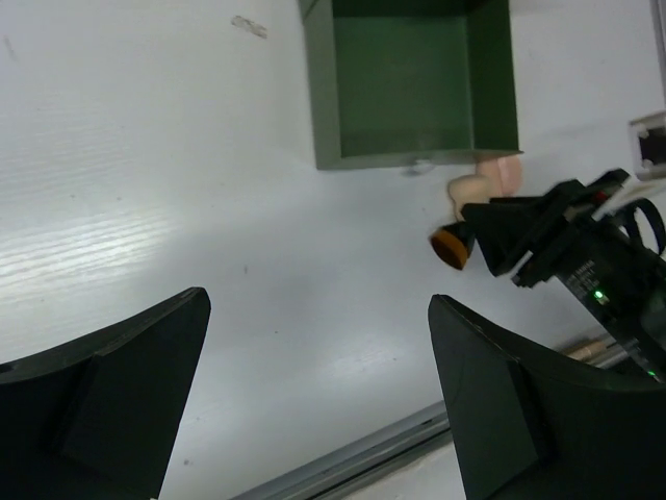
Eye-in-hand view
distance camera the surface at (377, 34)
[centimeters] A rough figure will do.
39 centimeters.

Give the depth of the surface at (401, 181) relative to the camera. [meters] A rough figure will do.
0.40 meters.

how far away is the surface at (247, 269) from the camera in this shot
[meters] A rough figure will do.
0.34 meters.

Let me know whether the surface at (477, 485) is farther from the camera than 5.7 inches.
Nope.

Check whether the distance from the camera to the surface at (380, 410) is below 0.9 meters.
Yep.

